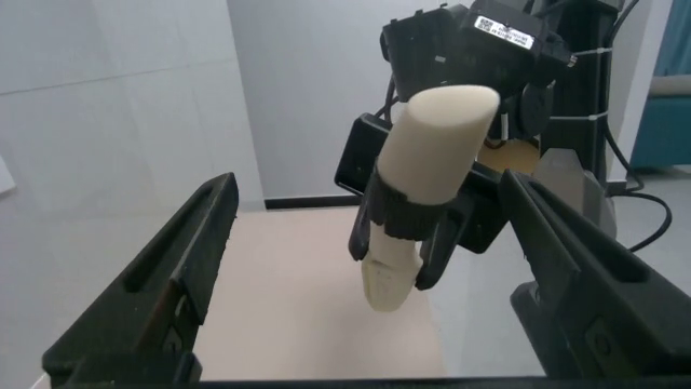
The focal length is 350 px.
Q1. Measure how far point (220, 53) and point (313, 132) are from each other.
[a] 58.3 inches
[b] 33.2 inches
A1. b

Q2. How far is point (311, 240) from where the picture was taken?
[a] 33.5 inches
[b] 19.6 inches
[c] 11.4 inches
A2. a

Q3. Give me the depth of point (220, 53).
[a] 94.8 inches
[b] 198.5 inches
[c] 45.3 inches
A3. c

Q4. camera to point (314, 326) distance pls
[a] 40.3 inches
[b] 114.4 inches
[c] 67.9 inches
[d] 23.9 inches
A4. d

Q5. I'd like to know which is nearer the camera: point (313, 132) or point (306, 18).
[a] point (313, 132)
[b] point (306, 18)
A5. b

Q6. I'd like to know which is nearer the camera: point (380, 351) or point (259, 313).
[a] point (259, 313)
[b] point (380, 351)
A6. b

